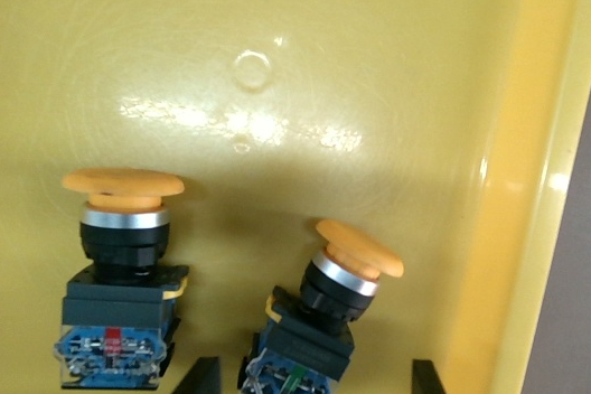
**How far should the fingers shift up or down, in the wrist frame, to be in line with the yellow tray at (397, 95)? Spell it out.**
eleven centimetres up

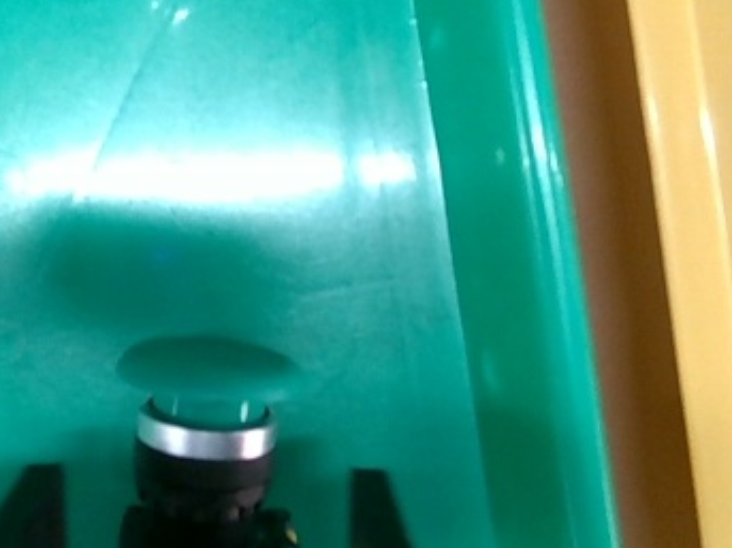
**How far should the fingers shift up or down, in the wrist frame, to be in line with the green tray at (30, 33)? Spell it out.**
ten centimetres up

